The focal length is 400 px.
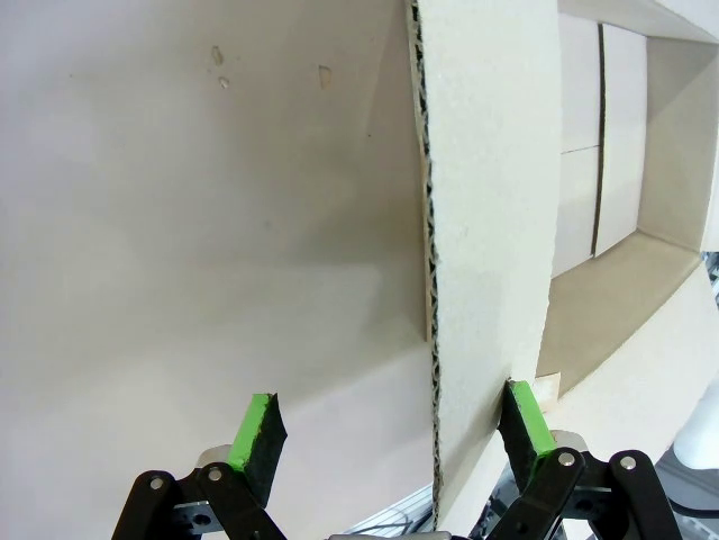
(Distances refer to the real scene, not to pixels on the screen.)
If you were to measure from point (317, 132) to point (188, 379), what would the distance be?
6.33 inches

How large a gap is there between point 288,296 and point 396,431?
0.577 feet

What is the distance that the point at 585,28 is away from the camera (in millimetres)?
272

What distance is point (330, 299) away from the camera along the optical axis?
254 millimetres

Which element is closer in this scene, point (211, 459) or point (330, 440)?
point (211, 459)

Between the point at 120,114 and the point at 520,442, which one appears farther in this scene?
the point at 120,114

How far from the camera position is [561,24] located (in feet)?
0.840

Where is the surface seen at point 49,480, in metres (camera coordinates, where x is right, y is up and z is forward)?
(-0.215, -0.129, 0.192)

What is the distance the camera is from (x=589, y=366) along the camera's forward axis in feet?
0.846

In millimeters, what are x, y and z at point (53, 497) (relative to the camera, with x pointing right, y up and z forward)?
(-221, -146, 197)

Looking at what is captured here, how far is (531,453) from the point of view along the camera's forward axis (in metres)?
0.108

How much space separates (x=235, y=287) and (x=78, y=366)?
0.339ft

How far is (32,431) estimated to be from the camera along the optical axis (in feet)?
0.579

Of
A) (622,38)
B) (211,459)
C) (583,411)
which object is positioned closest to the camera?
(211,459)

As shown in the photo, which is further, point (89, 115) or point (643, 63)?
point (643, 63)

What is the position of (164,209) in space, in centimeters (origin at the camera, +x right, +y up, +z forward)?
(-10.0, 4.0, 18.1)

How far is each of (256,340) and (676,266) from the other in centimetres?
43.0

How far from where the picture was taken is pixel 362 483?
0.350 meters

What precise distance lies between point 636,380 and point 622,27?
335 mm

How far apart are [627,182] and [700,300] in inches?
6.27

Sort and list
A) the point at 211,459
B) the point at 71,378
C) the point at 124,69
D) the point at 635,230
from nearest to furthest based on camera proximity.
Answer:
the point at 211,459
the point at 124,69
the point at 71,378
the point at 635,230

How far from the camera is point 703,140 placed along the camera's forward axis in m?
0.318

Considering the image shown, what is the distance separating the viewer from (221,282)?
21.2 centimetres
